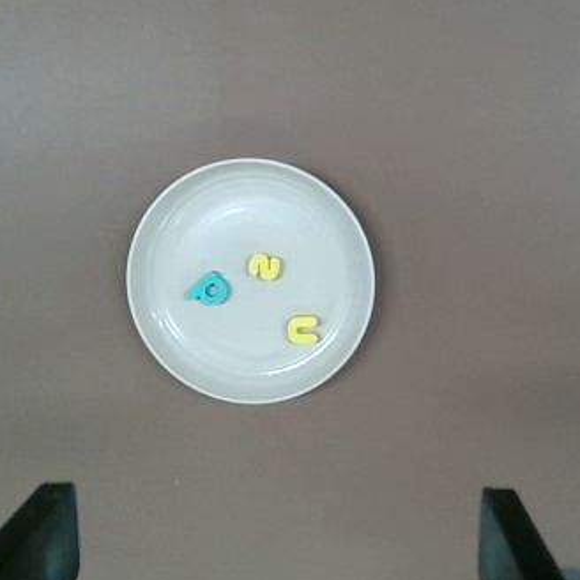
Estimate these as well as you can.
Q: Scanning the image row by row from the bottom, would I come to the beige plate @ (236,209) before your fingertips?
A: No
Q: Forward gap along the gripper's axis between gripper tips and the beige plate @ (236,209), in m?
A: About 0.404 m
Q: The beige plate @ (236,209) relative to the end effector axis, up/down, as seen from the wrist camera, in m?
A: Up: 0.050 m
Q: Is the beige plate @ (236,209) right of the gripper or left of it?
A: Left
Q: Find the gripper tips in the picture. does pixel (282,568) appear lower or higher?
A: Lower
